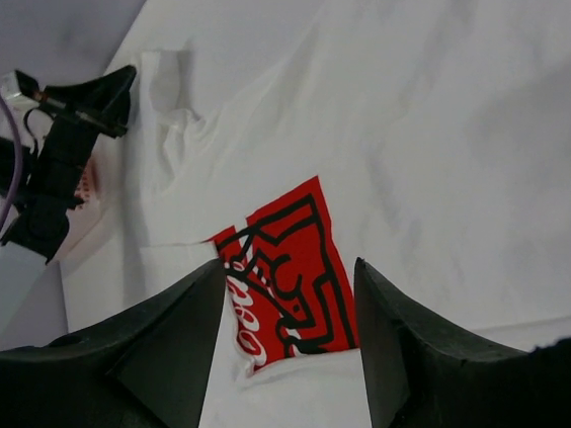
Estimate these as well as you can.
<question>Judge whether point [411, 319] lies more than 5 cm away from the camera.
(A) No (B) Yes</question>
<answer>B</answer>
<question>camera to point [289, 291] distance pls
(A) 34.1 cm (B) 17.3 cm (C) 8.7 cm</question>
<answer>A</answer>
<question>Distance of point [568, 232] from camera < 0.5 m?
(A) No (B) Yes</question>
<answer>B</answer>
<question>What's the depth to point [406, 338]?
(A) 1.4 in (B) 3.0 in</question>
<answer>B</answer>
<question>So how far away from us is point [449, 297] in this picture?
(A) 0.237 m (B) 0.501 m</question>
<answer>A</answer>
